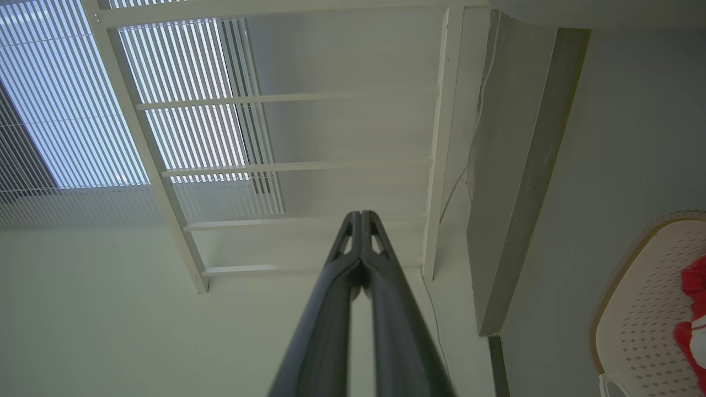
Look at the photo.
In the depth comparison of the surface at (78, 204) and the surface at (236, 311), the closer one is the surface at (236, 311).
Looking through the camera, the surface at (482, 307) is about eighty-six centimetres away.
The depth of the surface at (266, 286) exceeds that of the surface at (573, 179) by forty-two centimetres.
The distance from the camera to the surface at (316, 212) is one hundred six centimetres.
The surface at (290, 175) has a depth from the camera of one hundred centimetres.
